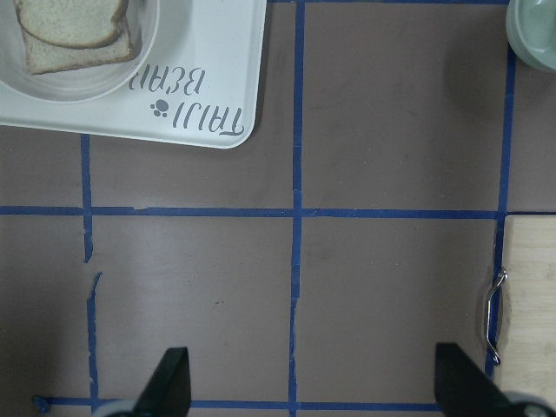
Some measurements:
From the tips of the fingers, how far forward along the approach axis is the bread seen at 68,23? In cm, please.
Around 28.5 centimetres.
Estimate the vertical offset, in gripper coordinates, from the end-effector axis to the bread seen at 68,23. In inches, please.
Up 9.0 inches.
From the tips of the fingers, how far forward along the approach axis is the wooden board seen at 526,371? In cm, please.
Around 30.0 centimetres.
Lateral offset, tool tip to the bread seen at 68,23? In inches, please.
Left 9.3 inches.
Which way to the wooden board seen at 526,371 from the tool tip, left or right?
Right.
